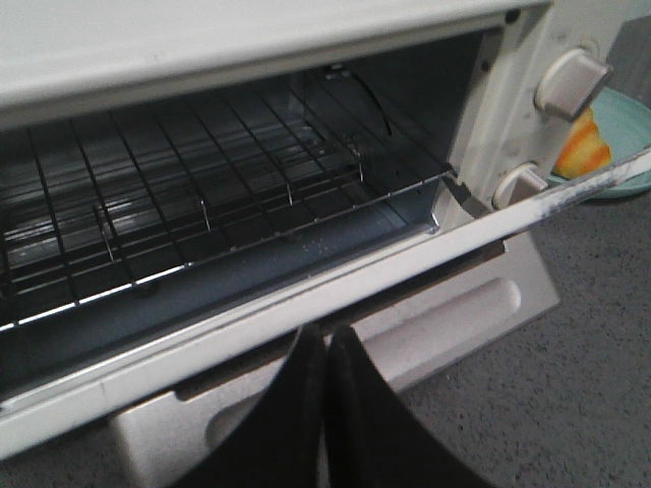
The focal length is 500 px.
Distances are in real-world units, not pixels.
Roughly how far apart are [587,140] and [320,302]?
12.55 inches

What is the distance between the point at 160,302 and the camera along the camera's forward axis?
27.7cm

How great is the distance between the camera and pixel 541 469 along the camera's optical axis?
0.249 metres

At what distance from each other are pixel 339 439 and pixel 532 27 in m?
0.202

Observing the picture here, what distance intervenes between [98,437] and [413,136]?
9.44 inches

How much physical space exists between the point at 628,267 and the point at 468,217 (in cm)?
13.7

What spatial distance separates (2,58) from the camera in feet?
0.384

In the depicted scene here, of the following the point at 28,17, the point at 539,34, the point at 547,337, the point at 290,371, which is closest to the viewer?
the point at 290,371

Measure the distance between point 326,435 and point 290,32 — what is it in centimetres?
10.8

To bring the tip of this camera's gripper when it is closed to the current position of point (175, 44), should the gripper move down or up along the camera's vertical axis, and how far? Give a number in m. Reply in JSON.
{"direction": "up", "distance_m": 0.080}

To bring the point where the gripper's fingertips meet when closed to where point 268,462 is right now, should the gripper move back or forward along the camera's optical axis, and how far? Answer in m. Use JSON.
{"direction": "back", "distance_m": 0.052}

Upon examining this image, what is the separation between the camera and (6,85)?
0.382 feet

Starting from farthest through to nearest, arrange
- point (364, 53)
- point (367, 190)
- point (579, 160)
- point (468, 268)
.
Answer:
1. point (579, 160)
2. point (367, 190)
3. point (468, 268)
4. point (364, 53)

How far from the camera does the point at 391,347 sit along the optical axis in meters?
0.236

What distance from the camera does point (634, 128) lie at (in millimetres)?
458

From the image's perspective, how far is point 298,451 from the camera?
0.067 meters

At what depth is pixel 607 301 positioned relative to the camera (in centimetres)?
32.4

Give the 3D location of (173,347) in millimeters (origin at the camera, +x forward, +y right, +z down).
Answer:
(181, -55, 44)

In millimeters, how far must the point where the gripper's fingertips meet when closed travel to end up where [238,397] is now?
101

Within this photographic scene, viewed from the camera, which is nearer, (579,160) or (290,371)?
(290,371)

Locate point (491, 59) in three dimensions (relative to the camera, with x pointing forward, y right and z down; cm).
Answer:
(23.9, 7.8, -7.8)

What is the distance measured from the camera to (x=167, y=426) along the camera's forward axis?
0.628 feet

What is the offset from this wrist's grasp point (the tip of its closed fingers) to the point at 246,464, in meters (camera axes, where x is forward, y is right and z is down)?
(-0.052, -0.010, -0.003)

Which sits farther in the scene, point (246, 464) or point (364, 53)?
point (364, 53)

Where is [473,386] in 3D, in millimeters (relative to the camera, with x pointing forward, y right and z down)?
(277, 81, 89)

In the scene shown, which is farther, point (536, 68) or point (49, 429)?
point (536, 68)
